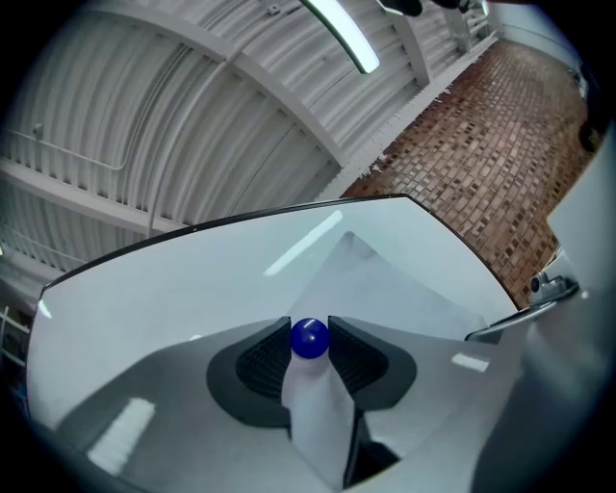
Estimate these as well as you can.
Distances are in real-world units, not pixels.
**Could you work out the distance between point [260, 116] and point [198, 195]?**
approximately 39 in

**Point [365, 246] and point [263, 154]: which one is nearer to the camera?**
point [365, 246]

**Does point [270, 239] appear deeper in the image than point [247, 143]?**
no

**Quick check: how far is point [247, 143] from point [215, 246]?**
approximately 55 in

